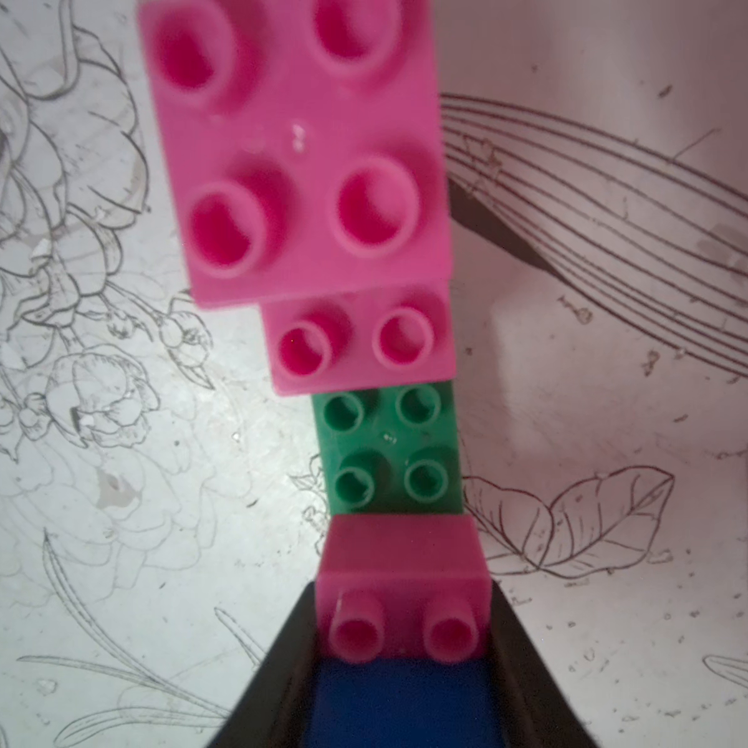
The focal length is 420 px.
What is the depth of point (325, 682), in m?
0.071
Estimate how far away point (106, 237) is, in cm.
10.8
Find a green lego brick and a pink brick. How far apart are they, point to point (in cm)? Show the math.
Green lego brick: at (388, 432), depth ≈ 8.8 cm
Pink brick: at (404, 583), depth ≈ 7.3 cm
Difference in the image plane ≈ 2.3 cm
Depth difference = 8.8 - 7.3 = 1.5 cm
Straight-line distance = √(difference in the image plane² + depth difference²) = √(2.3² + 1.5²) = 2.7 cm
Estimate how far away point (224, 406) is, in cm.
11.5
